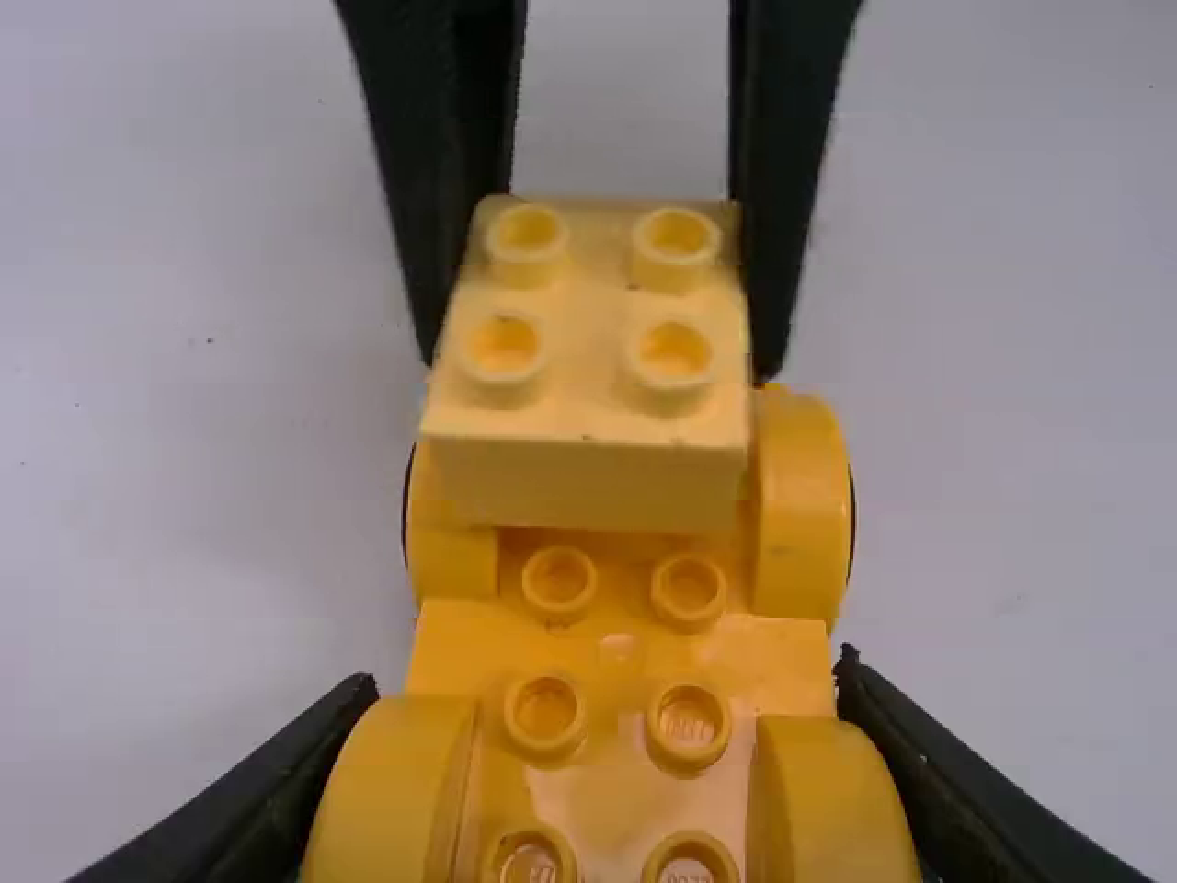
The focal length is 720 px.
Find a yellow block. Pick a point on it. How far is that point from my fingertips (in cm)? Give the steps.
Where the fingertips would meet: pixel (607, 709), depth ≈ 9.5 cm
Yellow block: pixel (585, 405), depth ≈ 7.4 cm
Forward = object depth − fingertip depth = 7.4 − 9.5 = -2.1 cm
Right of the fingertips ≈ -0.2 cm
Down from the fingertips ≈ -3.9 cm
Total distance = √(forward² + right² + down²) = √((-2.1)² + (-0.2)² + (-3.9)²) = 4.4 cm
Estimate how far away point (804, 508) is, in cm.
8.7
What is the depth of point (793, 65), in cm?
7.1
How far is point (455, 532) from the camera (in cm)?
8.9
